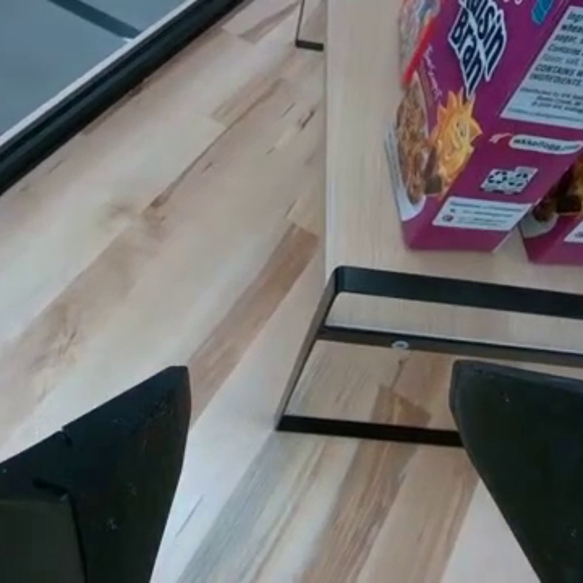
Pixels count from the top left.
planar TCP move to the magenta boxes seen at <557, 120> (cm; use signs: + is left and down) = [-8.5, -5.1]
